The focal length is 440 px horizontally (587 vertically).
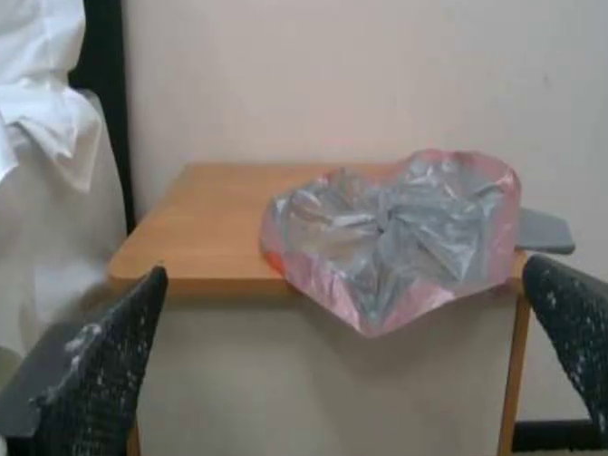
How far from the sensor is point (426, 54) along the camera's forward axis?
26.65 inches

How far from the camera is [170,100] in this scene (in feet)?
2.247

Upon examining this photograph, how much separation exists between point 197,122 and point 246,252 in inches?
12.54

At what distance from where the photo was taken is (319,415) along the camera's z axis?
1.471ft

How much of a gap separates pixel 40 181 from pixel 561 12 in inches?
28.59

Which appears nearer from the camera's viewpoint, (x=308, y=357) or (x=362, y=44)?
(x=308, y=357)

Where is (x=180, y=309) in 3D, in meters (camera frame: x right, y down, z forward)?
(-0.114, 0.057, 0.412)

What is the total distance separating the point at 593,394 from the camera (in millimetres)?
97

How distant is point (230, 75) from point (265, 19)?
82 mm

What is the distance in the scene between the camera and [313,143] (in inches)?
27.81

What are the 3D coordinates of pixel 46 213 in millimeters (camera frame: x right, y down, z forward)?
(-256, -11, 439)

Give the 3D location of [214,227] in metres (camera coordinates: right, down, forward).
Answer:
(-0.097, 0.000, 0.484)

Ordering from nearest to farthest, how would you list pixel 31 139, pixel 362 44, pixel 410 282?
pixel 410 282 < pixel 31 139 < pixel 362 44

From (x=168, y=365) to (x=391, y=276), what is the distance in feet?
0.744

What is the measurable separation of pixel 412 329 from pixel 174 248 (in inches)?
9.52

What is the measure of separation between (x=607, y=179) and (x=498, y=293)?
0.475 meters

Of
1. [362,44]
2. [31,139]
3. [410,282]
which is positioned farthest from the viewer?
[362,44]

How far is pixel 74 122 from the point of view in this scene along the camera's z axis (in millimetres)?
469

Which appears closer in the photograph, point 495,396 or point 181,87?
point 495,396

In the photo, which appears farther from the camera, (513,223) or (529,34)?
(529,34)

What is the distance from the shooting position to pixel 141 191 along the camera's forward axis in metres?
0.722

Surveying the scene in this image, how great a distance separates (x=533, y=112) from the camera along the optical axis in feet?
2.313

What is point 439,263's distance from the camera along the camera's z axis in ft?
1.206
